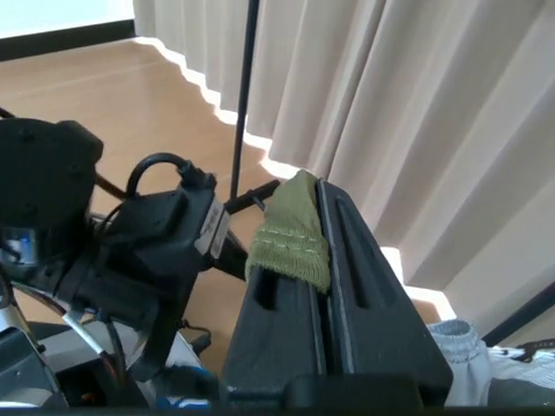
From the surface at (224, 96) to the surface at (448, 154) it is 74.7cm.
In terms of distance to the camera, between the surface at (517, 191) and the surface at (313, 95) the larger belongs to the surface at (313, 95).
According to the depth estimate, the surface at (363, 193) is 110.7cm from the camera.
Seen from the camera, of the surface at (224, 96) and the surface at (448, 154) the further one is the surface at (224, 96).
